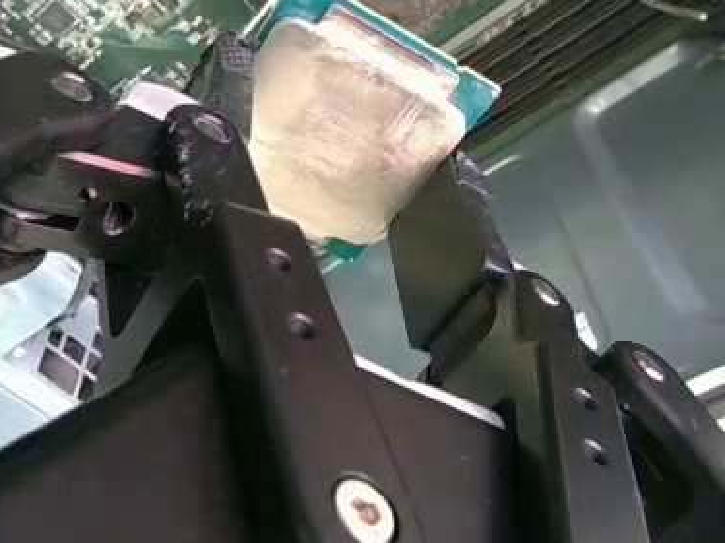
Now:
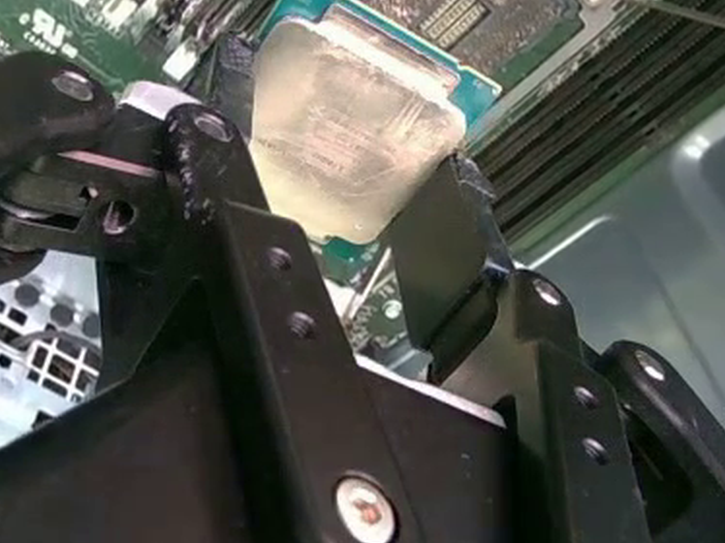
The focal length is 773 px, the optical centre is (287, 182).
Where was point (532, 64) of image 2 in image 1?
[474, 16]
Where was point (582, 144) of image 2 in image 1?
[506, 91]
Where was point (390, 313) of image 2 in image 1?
hidden
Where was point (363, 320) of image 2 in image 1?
hidden
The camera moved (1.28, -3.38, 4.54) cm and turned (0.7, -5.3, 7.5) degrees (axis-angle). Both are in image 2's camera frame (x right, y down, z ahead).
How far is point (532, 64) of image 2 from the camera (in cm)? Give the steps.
In image 1: (474, 16)
Lens distortion: small
Corrected for the turn = (474, 16) rotated by (-0.7, 5.3, -7.5) degrees = (527, -7)
Shift in y = -7 - 64 = -71 px
Pixels from centre = -7 - 182 = -189 px
Depth = (focal length * move down - pixels from centre * move ahead) / shift = (773 * (-3.38) - (-189) * 4.54) / (-71) = (-2612.74 - (-858.06)) / (-71) = -1754.68 / (-71) = 24.7 cm
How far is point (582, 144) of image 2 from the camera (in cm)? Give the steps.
In image 1: (506, 91)
Lens distortion: small
Corrected for the turn = (506, 91) rotated by (-0.7, 5.3, -7.5) degrees = (571, 65)
Shift in y = 65 - 144 = -79 px
Pixels from centre = 65 - 182 = -117 px
Depth = (focal length * move down - pixels from centre * move ahead) / shift = (773 * (-3.38) - (-117) * 4.54) / (-79) = (-2612.74 - (-531.18)) / (-79) = -2081.56 / (-79) = 26.3 cm
